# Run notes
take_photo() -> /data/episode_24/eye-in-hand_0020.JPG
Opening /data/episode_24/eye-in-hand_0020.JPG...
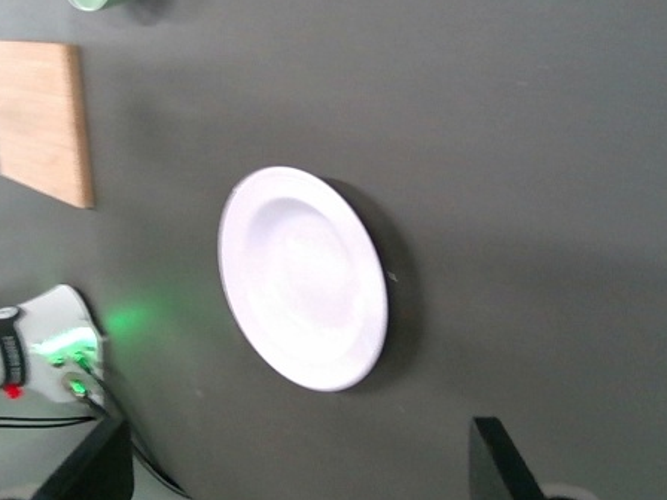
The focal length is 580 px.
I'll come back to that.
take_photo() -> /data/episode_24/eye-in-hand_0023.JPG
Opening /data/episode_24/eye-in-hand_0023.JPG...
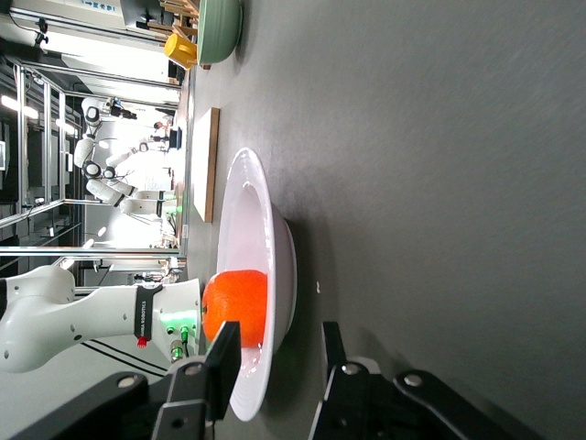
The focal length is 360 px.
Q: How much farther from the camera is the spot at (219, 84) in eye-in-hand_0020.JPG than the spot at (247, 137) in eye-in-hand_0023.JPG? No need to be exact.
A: 15 centimetres
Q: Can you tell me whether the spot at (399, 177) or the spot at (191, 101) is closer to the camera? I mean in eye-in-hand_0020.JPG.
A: The spot at (399, 177)
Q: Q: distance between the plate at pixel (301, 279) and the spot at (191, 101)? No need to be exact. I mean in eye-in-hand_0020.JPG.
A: About 24 centimetres
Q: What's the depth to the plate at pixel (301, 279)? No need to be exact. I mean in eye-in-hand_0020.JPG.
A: About 57 centimetres
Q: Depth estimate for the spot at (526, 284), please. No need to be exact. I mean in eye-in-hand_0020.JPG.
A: About 43 centimetres
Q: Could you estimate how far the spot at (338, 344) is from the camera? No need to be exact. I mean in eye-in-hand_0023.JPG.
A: About 14 centimetres
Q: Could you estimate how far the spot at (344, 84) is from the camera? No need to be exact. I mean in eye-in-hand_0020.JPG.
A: About 49 centimetres
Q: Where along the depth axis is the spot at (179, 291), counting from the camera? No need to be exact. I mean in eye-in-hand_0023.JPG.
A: About 83 centimetres
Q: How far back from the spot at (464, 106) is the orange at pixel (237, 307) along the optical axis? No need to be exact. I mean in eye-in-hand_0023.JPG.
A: About 13 centimetres
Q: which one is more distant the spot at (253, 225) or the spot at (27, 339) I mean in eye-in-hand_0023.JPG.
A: The spot at (27, 339)
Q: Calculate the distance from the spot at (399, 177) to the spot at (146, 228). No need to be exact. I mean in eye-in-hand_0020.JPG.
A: About 43 centimetres
